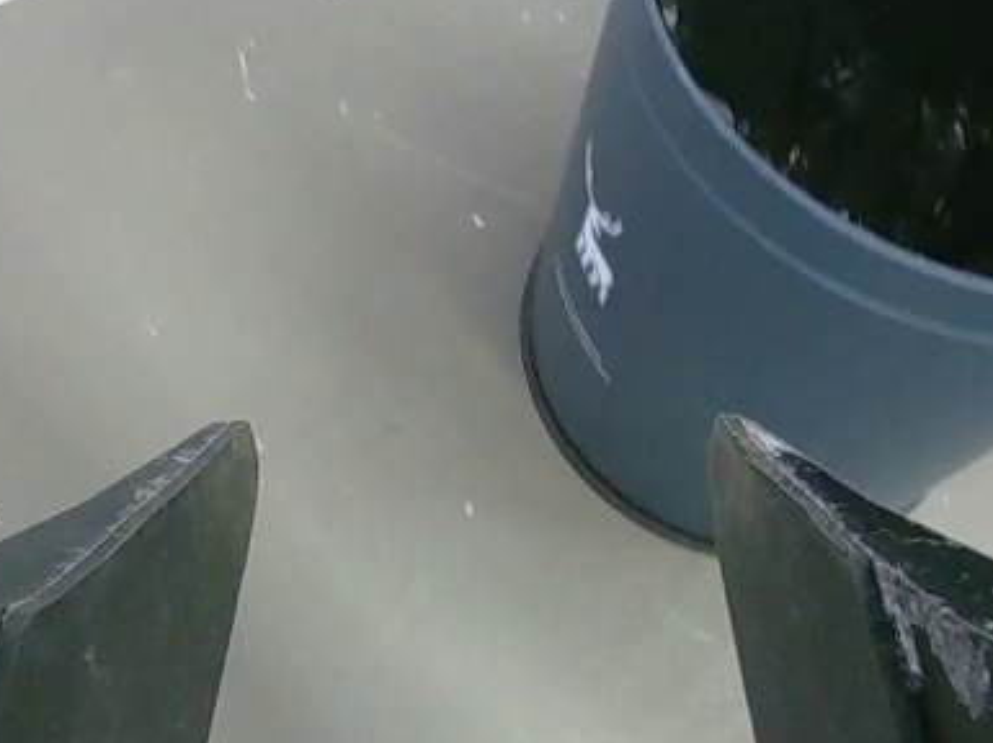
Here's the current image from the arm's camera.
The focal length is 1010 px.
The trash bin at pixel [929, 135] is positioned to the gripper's right.
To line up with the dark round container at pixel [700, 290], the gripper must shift right.
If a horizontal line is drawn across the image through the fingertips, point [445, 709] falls below it.
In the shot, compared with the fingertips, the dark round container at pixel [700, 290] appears higher.
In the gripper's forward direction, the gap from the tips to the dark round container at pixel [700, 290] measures 0.135 meters.
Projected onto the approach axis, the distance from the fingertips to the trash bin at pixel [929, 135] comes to 0.264 meters.
